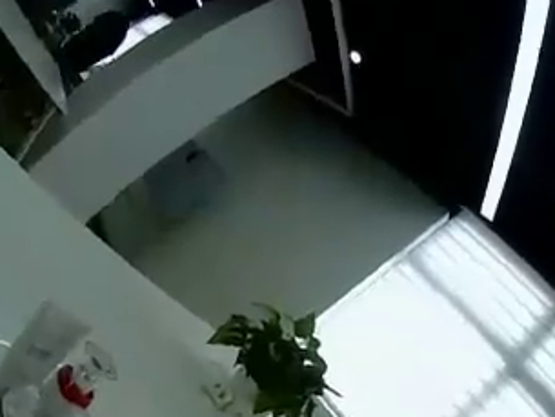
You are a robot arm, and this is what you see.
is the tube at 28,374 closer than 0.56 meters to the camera yes
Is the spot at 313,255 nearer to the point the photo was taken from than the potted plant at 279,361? no
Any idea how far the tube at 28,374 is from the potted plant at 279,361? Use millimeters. approx. 784 millimeters
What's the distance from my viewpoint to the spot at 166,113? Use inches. approx. 105.7 inches
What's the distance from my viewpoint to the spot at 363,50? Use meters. approx. 2.947 meters
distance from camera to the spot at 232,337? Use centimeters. approx. 110.2 centimeters
